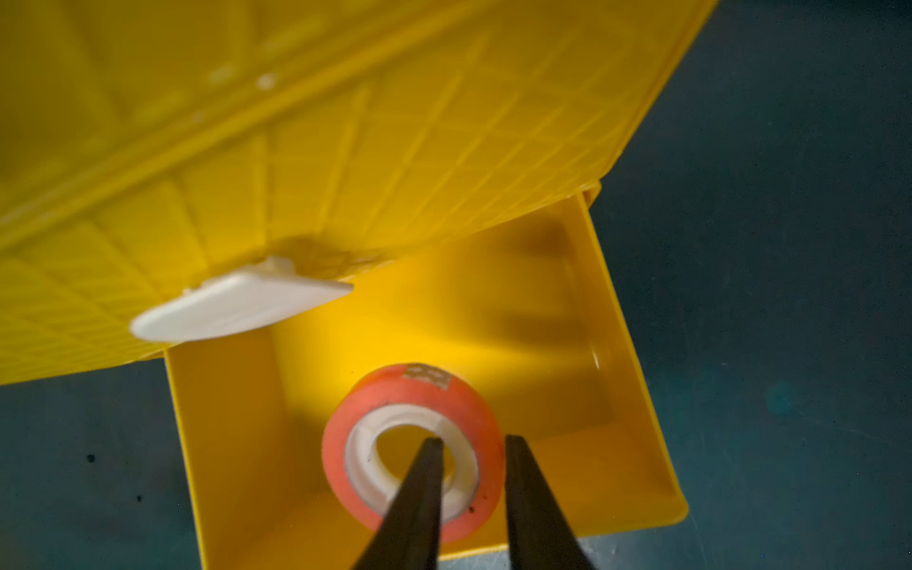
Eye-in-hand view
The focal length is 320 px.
Input: How much up-down offset separates the orange-red roll near (409, 395) from the TCP's approach line in the tool frame? No need to be exact. Reply in plain English.
Output: Relative to where the jaws point in the wrist view, the orange-red roll near (409, 395) is 24 mm up.
Input: How far forward must the end effector still travel before its fingertips draw even with the lowest drawer near (227, 444)? No need to be exact. Reply in plain English.
Output: The axial distance from the jaws to the lowest drawer near (227, 444) is 37 mm.
Input: Give the horizontal offset in the image from the fingertips to the orange-red roll near (409, 395). No need to be exact. Reply in plain English.
Output: Compared with the fingertips, the orange-red roll near (409, 395) sits off to the side by 15 mm to the left.
Input: Relative to my fingertips, how far to the side is the lowest drawer near (227, 444)? No need to be exact. Reply in plain English.
Output: The sideways correction needed to align the end effector with the lowest drawer near (227, 444) is 111 mm to the left.
